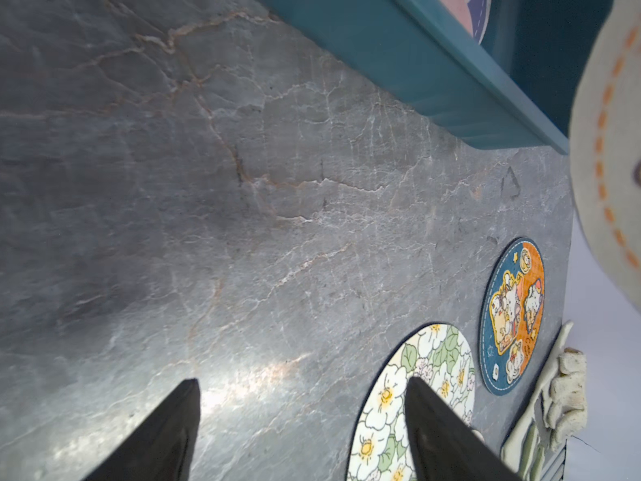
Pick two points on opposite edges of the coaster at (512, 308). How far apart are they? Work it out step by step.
Actual size ≈ 17.5 cm
Edges: (499, 394), (523, 238)
Size in the image = sqrt((523 - 499)^2 + (394 - 238)^2) = 158 px
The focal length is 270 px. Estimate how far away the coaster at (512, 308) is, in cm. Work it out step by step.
Depth = focal length * actual size / size in the image = 270 * 17.5 / 158 = 29.9 cm
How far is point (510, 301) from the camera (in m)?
0.314
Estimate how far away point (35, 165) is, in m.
0.098
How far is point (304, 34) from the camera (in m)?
0.148
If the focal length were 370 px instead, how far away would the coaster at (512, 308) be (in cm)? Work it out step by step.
Depth = focal length * actual size / size in the image = 370 * 17.5 / 158 = 41.0 cm
